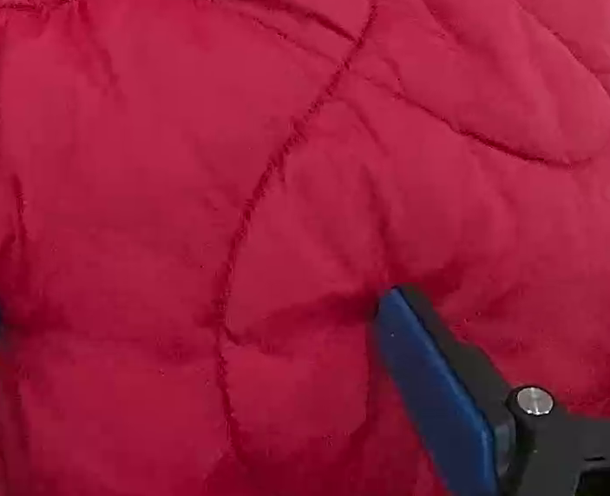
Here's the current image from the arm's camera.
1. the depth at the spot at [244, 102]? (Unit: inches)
~4.8 inches
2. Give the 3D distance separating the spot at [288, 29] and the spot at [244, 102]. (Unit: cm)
~3.1 centimetres
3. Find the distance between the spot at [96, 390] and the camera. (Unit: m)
~0.103 metres
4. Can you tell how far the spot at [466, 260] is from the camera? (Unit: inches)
~5.0 inches
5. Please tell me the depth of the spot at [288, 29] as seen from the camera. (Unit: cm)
~13.8 centimetres
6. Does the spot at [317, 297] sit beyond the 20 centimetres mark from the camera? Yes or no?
no
